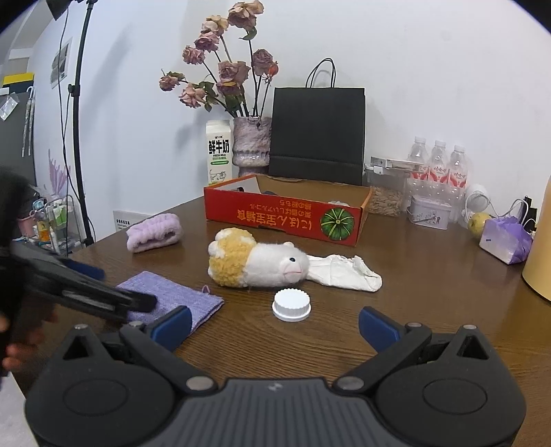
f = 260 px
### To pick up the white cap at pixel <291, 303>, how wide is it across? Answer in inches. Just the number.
1.5

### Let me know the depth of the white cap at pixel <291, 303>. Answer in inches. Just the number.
10.1

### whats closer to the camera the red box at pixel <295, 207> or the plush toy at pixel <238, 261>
plush toy

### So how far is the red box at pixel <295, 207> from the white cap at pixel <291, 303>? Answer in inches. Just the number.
9.0

